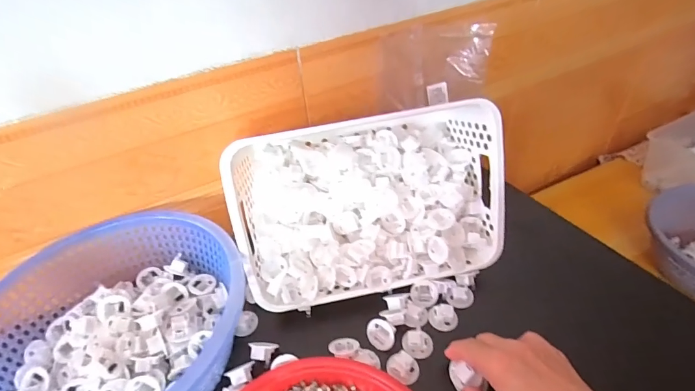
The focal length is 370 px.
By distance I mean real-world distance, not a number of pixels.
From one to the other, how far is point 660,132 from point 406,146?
817 millimetres

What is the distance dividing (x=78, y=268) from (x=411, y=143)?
1.475ft

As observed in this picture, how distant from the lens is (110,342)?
0.391 m

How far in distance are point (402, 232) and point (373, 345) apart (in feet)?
0.462

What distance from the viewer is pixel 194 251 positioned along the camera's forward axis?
47.4 cm

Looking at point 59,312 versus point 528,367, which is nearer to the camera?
point 528,367

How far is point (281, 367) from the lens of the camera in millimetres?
387

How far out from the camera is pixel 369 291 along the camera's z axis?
0.448 meters

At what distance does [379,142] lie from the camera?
1.571ft

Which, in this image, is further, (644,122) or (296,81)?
(644,122)

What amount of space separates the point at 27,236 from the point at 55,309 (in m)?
0.095

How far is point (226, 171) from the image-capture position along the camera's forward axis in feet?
1.246

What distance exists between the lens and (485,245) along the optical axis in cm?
47.1

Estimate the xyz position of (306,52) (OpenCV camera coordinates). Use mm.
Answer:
(-54, -190, 488)

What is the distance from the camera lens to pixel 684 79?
1.149 m

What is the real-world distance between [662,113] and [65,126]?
154.5cm

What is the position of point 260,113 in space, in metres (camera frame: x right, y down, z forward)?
(-0.119, -0.111, 0.500)

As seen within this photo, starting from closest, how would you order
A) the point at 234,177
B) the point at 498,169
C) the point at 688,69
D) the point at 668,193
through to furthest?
the point at 234,177, the point at 498,169, the point at 668,193, the point at 688,69

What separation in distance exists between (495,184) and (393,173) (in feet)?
0.404

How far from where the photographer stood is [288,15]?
1312 millimetres

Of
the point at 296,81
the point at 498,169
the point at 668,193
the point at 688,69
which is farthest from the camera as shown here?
the point at 688,69

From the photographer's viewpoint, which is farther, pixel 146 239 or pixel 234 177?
pixel 146 239

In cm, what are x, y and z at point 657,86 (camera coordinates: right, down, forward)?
(88.6, -31.2, 109.0)
